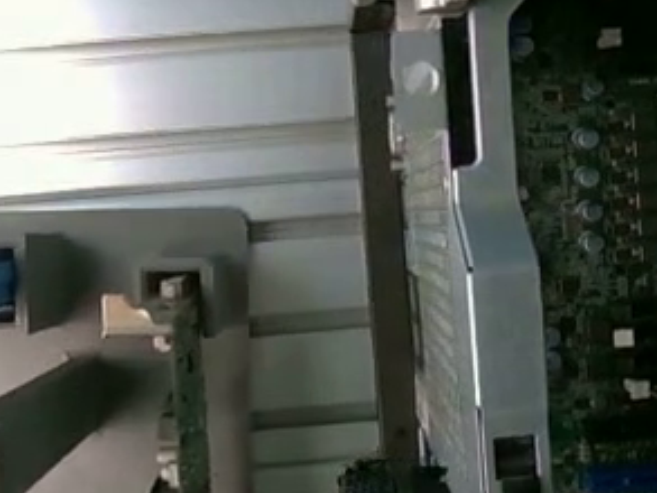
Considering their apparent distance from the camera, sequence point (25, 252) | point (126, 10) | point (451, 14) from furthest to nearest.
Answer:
1. point (126, 10)
2. point (25, 252)
3. point (451, 14)

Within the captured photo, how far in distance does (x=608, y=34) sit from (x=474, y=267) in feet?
0.560

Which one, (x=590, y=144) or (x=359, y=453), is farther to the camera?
(x=359, y=453)

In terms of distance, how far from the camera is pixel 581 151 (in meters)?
0.351

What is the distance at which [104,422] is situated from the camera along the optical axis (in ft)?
1.216

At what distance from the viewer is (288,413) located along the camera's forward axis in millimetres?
375

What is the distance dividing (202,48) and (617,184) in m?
0.179

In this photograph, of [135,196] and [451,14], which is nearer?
[451,14]

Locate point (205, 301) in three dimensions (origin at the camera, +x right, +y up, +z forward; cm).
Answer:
(-4.6, -2.0, 32.9)

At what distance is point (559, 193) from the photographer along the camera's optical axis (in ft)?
1.154

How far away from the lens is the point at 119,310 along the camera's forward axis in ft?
0.814

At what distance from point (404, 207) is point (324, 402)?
0.092m

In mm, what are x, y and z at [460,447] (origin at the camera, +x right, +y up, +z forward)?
(36, -54, 237)

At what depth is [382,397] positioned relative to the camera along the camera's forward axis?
0.359 m

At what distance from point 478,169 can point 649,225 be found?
0.513 feet

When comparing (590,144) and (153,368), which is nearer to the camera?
(590,144)

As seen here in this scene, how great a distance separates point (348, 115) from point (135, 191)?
0.311 ft

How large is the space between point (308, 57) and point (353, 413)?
15.1 centimetres

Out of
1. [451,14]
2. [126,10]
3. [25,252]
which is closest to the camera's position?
[451,14]

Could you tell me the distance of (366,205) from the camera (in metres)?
0.354

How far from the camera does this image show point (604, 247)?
0.352m

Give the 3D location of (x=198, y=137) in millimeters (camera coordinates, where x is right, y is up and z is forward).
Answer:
(-54, 46, 371)

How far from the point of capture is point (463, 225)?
213 millimetres
